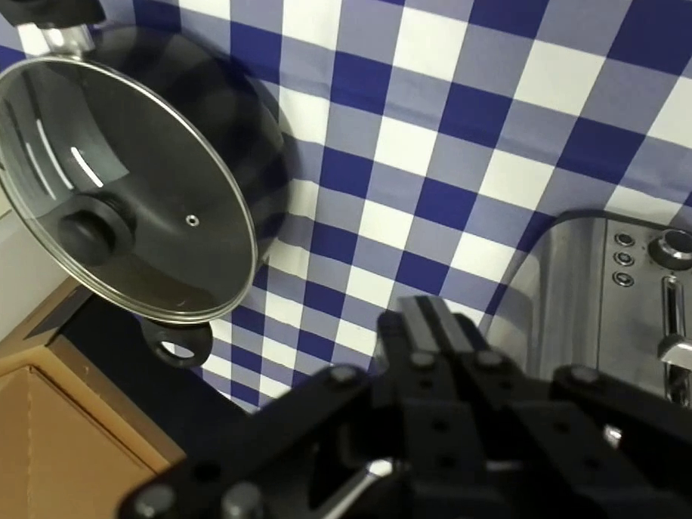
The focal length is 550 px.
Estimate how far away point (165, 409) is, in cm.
105.4
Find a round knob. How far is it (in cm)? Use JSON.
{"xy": [675, 248], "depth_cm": 35.3}
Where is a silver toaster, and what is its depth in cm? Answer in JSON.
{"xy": [635, 332], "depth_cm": 32.6}
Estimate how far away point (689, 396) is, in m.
0.29
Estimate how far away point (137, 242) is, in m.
0.55
